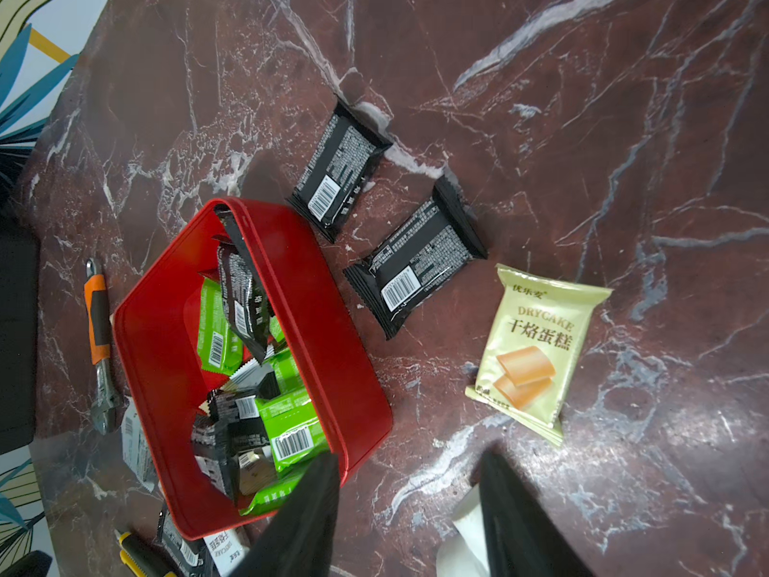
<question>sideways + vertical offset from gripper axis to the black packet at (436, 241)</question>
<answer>0.015 m to the right, 0.024 m up.</answer>
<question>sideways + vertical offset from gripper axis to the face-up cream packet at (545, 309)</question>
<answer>0.070 m to the right, 0.003 m up.</answer>
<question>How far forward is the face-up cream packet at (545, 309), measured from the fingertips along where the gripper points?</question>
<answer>0.081 m.</answer>
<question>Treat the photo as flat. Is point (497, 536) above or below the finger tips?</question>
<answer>Below.</answer>
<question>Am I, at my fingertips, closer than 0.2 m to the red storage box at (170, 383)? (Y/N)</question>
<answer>N.</answer>
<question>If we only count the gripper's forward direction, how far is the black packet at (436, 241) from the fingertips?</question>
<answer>0.118 m.</answer>
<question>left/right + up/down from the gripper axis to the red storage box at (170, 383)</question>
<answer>0.215 m to the left, 0.118 m down.</answer>
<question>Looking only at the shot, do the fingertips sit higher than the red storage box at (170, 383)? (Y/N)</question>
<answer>N.</answer>
